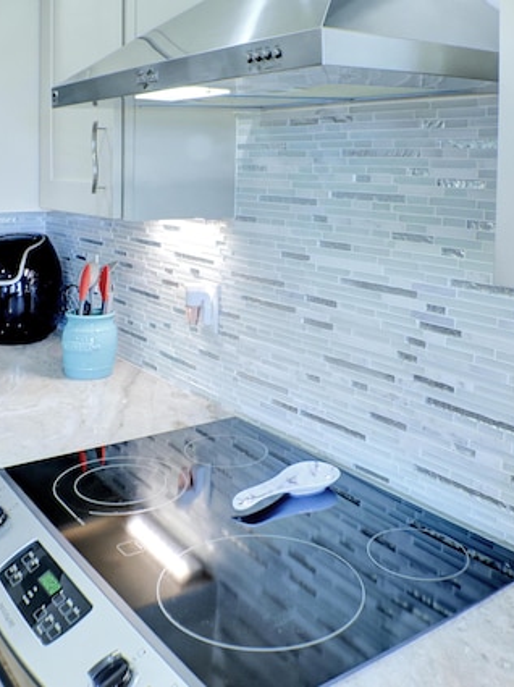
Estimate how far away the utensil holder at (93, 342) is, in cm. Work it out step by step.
Edges: (89, 314), (89, 380)
True span ≈ 17.6 cm
Apparent span = 380 - 314 = 66 px
Focal length ≈ 780 px
Distance = focal length · true span / apparent span = 780 · 17.6 / 66 = 208.0 cm
